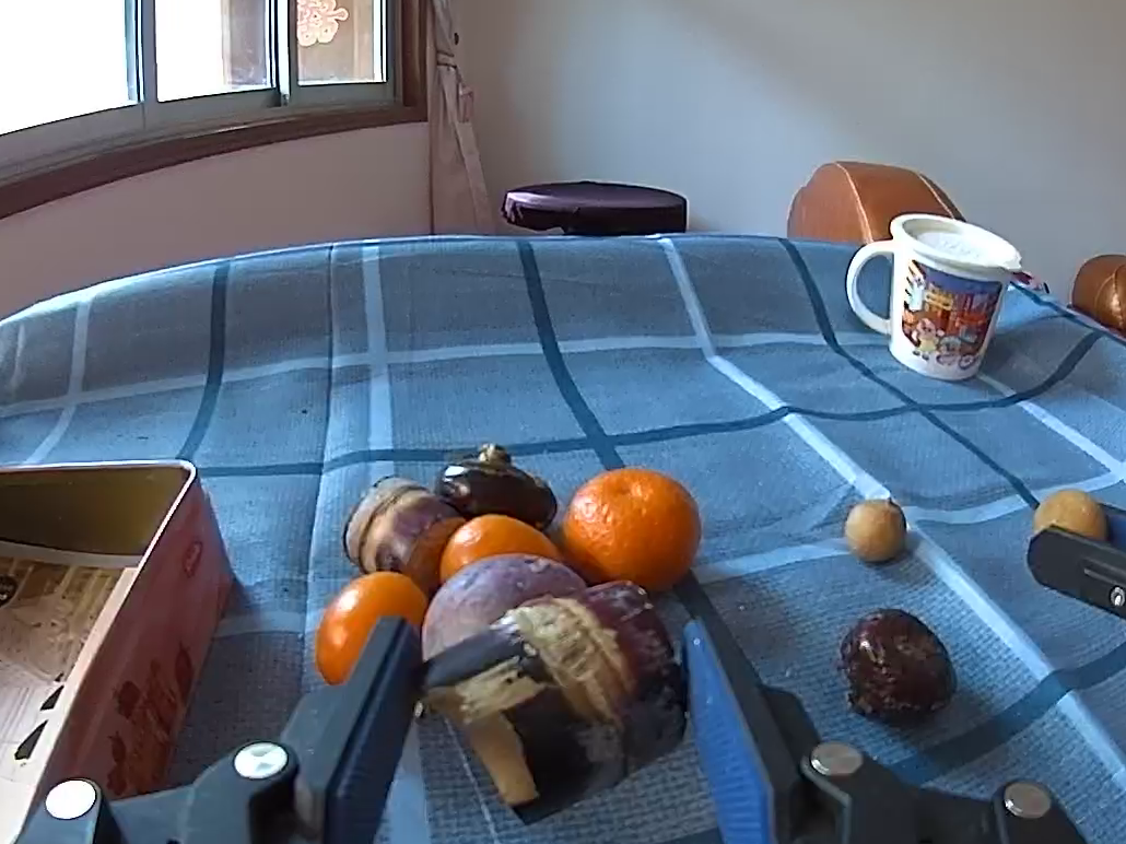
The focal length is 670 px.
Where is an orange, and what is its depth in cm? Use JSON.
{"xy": [632, 526], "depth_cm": 21.6}
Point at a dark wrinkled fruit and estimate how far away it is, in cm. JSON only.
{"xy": [899, 669], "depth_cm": 16.6}
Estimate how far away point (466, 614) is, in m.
0.158
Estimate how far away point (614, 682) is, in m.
0.109
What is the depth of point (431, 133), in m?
2.206
